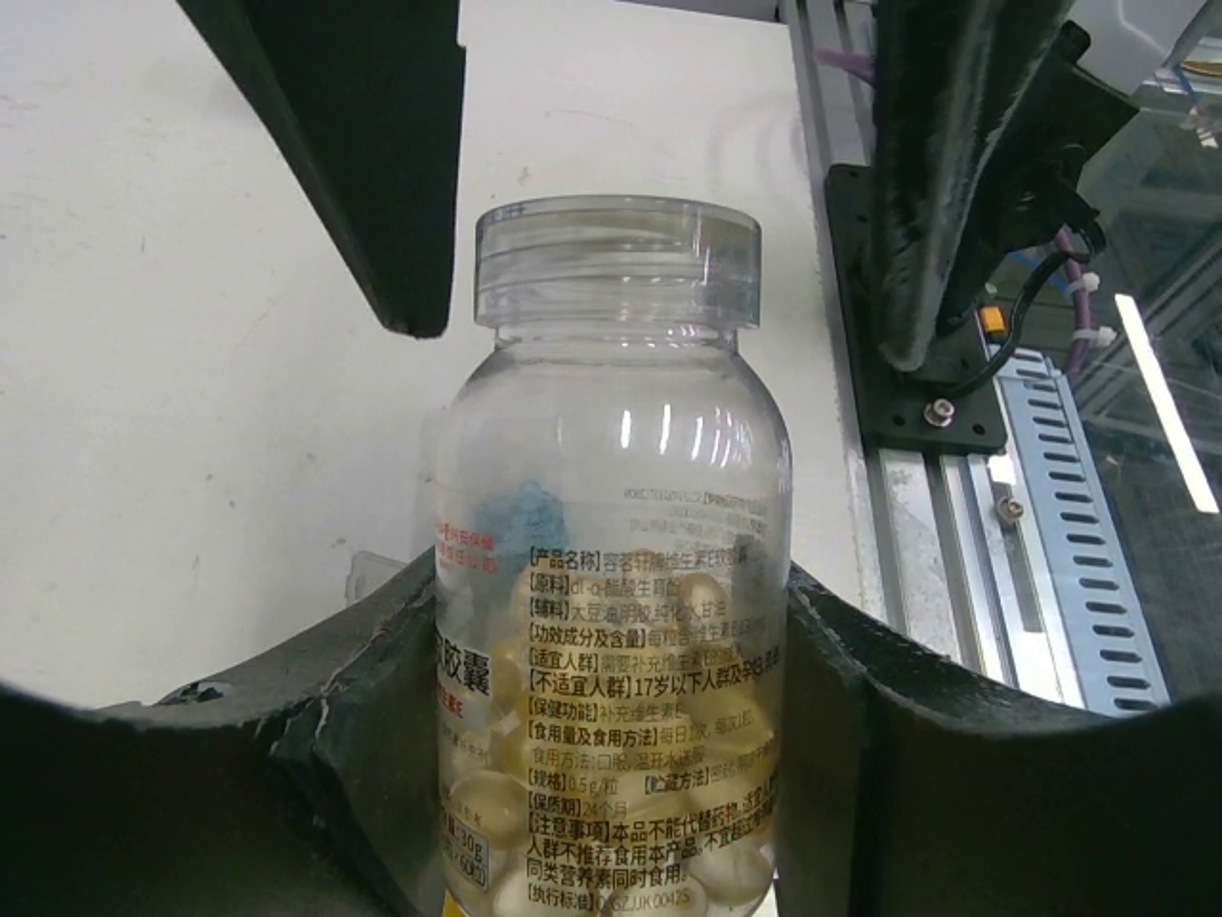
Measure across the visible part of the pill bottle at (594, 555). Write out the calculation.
Physical size ≈ 4.7 cm
Endpoints: (436, 555), (789, 555)
Size in pixels = 789 − 436 = 353 px
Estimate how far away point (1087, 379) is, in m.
0.388
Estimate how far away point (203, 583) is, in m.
0.282
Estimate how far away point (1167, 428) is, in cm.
37.6
